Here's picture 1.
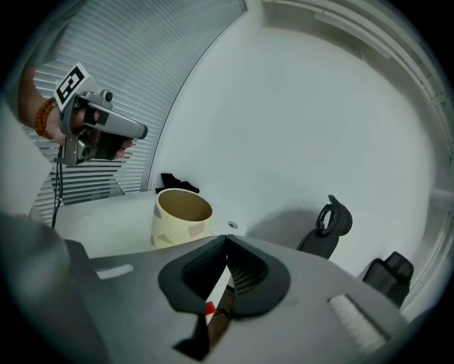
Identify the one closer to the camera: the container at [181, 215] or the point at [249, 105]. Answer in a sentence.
The container at [181, 215] is closer.
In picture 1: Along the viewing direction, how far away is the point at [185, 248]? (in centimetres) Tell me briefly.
7.4 centimeters.
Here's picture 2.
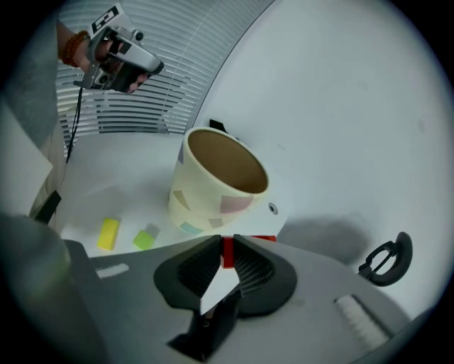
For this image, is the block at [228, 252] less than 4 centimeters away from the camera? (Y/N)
N
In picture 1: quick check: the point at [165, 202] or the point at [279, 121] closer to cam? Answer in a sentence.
The point at [165, 202] is closer.
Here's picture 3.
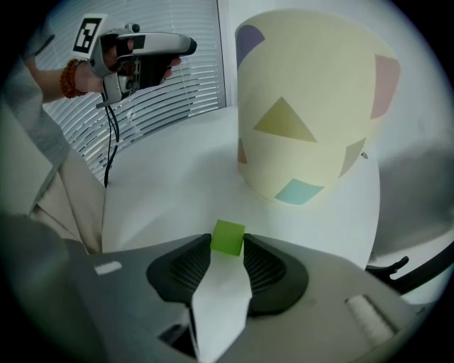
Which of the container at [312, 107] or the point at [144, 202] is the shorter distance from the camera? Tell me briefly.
The container at [312, 107], I think.
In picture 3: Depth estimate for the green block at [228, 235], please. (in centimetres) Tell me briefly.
Depth: 10.9 centimeters.
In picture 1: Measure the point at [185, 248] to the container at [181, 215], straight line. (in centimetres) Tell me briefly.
approx 34.6 centimeters
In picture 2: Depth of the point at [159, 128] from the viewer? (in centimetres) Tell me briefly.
41.2 centimeters.
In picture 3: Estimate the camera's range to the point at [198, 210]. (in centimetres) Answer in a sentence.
The point at [198, 210] sits about 15.1 centimeters away.
